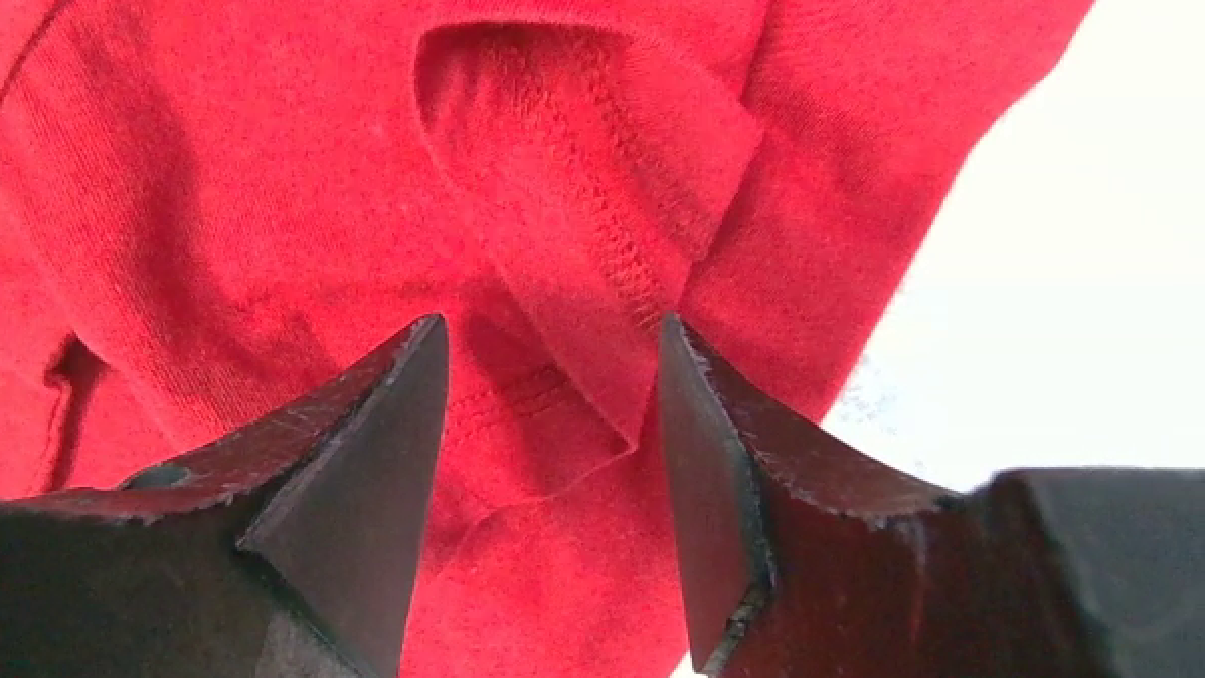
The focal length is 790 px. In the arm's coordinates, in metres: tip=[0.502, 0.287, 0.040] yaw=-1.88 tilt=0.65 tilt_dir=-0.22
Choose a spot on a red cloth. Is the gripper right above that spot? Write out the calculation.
Red cloth: pixel (550, 51)
Going straight down, the gripper lands at: (548, 334)
Error right in the image ~ 0.000 m
Error up in the image ~ 0.052 m
Image right, in the arm's axes = (cos(yaw), sin(yaw)) = (cos(-1.88), sin(-1.88)) = (-0.304, -0.953)
Image up, in the arm's axes = (-sin(yaw), cos(yaw)) = (0.953, -0.304)
Move = error right * image right + error up * image up = 0.000 * (-0.304, -0.953) + 0.052 * (0.953, -0.304) = (0.050, -0.016) m
Goal = tip + move = (0.502, 0.287) + (0.050, -0.016) = (0.552, 0.271) m
Length of the move = sqrt(0.050**2 + (-0.016)**2) = 0.052 m
Lined up (within 0.02 m)? 0.052 >= 0.02, so no
